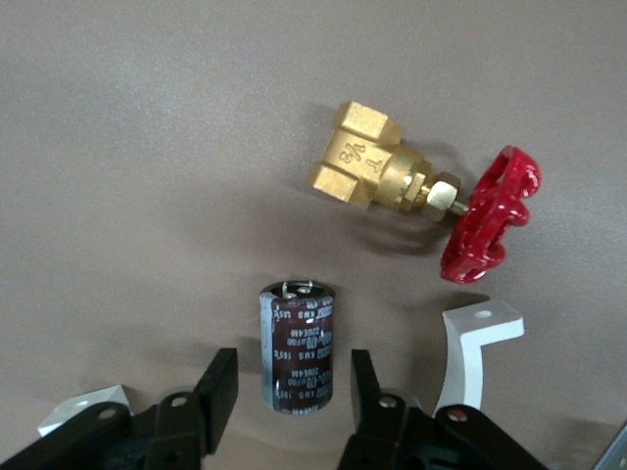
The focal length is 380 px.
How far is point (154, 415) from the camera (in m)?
0.116
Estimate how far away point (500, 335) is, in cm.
14.5
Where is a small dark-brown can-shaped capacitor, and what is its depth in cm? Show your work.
Pixel: (297, 307)
Endpoints: (297, 281), (297, 413)
Size in the image = 413 − 281 = 132 px
Physical size ≈ 5.2 cm
Distance from the camera = focal length × physical size ÷ size in the image = 380 × 5.2 ÷ 132 = 15.0 cm
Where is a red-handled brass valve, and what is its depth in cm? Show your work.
Pixel: (366, 166)
Endpoints: (329, 145), (508, 225)
Size in the image = √((508 − 329)² + (225 − 145)²) = 196 px
Physical size ≈ 6.8 cm
Distance from the camera = focal length × physical size ÷ size in the image = 380 × 6.8 ÷ 196 = 13.2 cm
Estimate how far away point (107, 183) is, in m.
0.158
